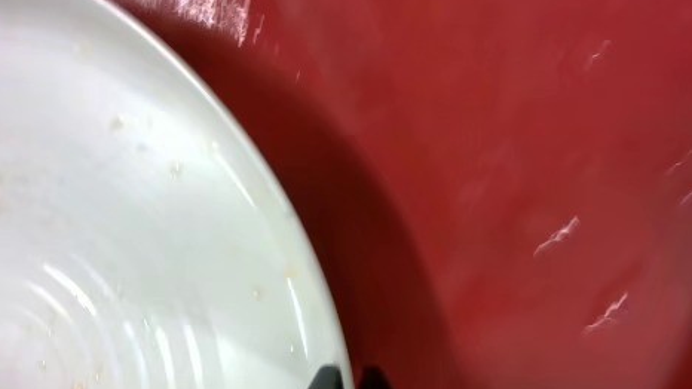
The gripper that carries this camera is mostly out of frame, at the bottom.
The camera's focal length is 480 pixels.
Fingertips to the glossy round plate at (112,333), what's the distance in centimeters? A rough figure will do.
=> 6 centimetres
